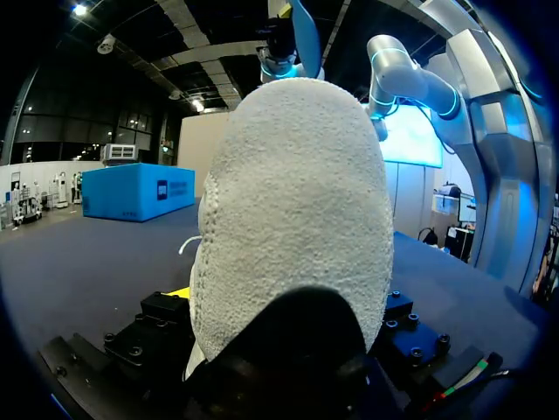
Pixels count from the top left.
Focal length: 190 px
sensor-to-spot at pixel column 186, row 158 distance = 241 cm
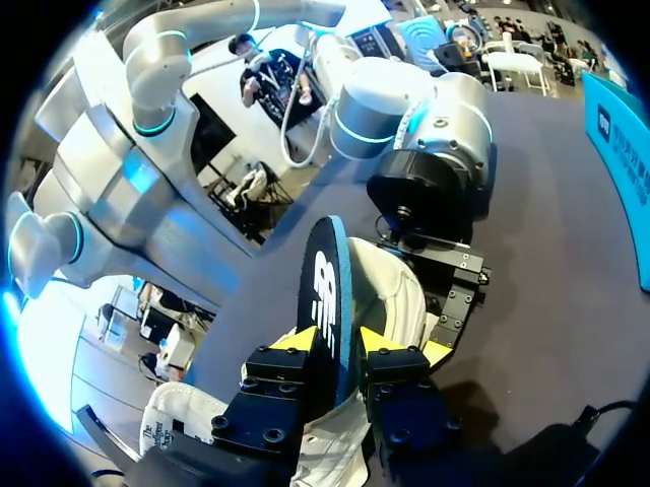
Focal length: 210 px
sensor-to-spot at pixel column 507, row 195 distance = 21 cm
